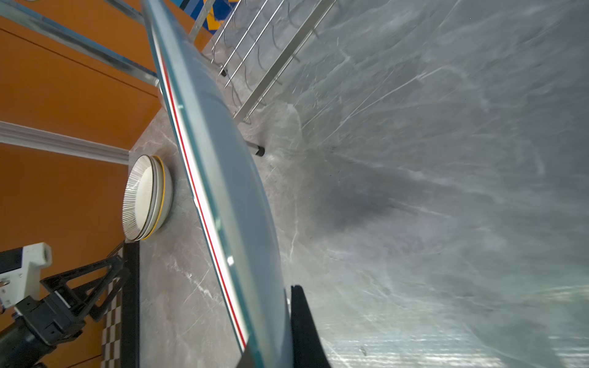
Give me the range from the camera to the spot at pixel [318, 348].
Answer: Close to 6.2 centimetres.
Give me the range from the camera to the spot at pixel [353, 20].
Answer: Close to 27.9 centimetres.
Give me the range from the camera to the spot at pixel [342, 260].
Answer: Close to 24.1 centimetres.
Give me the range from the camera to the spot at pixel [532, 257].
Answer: Close to 15.5 centimetres.
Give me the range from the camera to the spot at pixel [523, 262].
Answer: Close to 15.7 centimetres.
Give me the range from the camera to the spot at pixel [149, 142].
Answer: Close to 68.2 centimetres.
